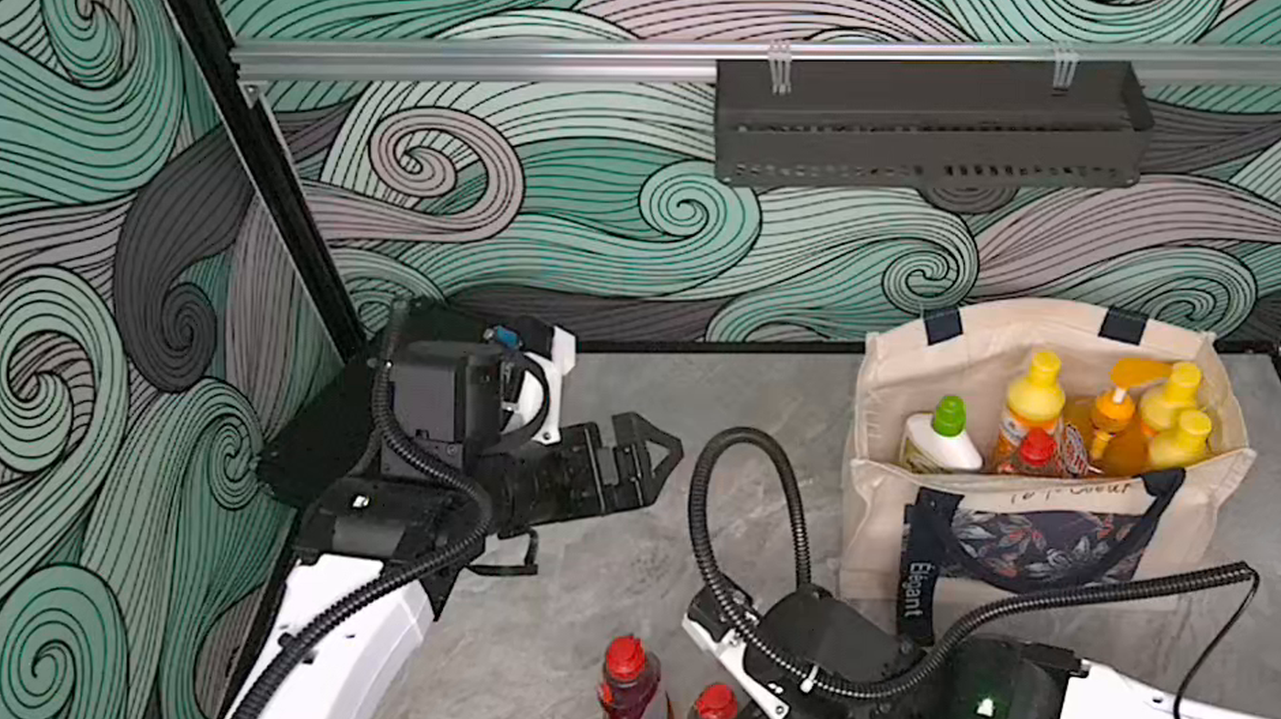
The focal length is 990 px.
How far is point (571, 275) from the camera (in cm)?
121.3
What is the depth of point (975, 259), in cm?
118.6
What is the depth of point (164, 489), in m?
0.907
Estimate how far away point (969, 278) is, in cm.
121.0
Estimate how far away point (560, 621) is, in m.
0.997
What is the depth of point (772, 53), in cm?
95.3
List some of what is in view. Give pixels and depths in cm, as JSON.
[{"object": "yellow-green bottle red cap", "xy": [1037, 456], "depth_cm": 89.1}, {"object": "large orange dish soap bottle", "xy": [1118, 436], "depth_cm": 92.6}]
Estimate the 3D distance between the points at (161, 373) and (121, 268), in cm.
10.2
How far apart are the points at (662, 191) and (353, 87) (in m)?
0.332
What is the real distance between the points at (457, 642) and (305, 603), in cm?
50.6
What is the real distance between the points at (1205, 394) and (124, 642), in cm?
97.5
